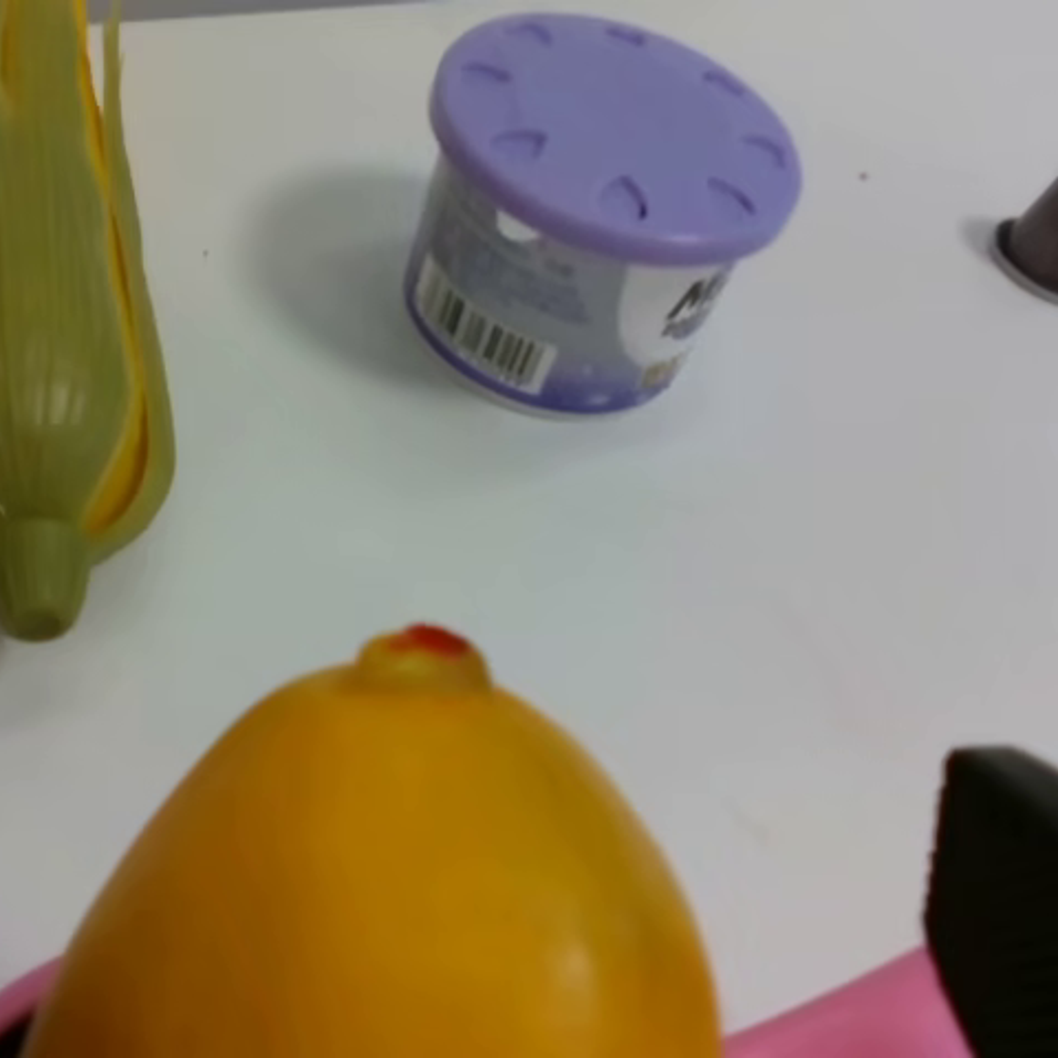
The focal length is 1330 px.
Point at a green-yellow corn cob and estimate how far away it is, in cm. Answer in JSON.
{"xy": [14, 375], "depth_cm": 19.1}
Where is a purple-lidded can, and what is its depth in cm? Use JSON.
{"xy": [598, 210], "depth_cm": 23.6}
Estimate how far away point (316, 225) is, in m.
0.294
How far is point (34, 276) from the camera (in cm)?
20.0
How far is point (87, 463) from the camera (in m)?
0.192
